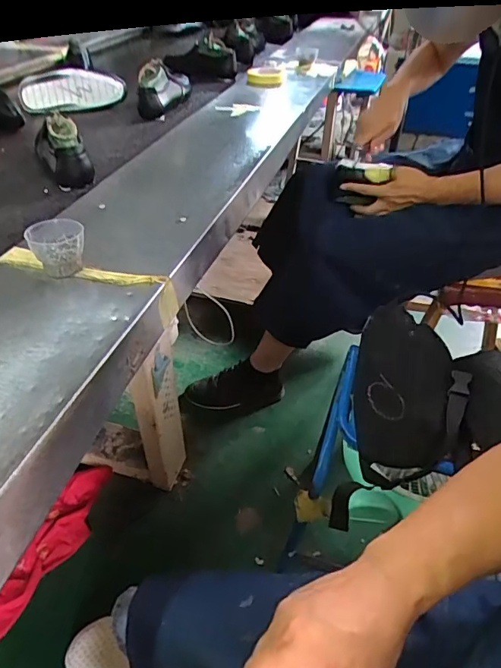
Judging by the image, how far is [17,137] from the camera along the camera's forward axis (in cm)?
115.3

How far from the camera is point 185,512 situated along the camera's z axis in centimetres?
108.0

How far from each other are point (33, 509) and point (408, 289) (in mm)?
840

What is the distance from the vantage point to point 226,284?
1.564 meters

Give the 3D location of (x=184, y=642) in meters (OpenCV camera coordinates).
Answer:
(-0.060, 0.280, 0.432)

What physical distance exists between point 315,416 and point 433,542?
0.950 metres

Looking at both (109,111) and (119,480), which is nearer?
(119,480)

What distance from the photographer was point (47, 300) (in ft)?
1.745

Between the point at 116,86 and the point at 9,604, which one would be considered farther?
the point at 116,86

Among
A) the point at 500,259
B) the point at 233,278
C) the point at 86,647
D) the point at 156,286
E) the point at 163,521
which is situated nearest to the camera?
the point at 156,286

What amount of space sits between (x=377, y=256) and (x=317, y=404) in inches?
20.06

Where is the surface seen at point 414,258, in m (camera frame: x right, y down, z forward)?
(0.321, -0.148, 0.929)

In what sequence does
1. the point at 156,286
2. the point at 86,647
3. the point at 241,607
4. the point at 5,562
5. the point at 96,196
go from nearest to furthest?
1. the point at 5,562
2. the point at 241,607
3. the point at 156,286
4. the point at 96,196
5. the point at 86,647

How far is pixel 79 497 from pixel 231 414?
1.402 feet

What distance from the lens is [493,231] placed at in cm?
89.5

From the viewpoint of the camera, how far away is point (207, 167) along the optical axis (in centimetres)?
82.4

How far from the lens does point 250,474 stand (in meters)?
1.145

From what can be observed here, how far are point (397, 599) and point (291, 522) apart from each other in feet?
2.503

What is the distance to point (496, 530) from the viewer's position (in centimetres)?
33.6

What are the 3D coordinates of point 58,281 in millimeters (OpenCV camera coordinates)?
(-228, -63, 564)

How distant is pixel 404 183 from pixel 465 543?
2.584 ft

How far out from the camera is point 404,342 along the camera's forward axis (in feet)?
2.340

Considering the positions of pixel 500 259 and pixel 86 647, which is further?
pixel 500 259
